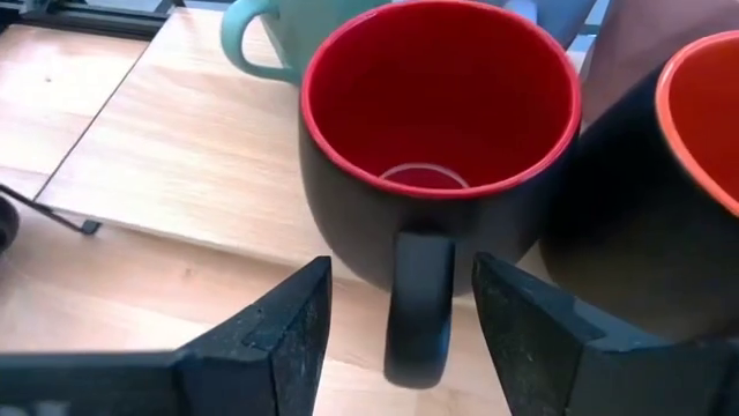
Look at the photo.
For alignment with the low wooden board at pixel 173,150, what lateral step should the arm take? Probably 5.6 in left.
find the forward offset of the low wooden board at pixel 173,150 from the fingertips along the gripper's axis 6.0 in.
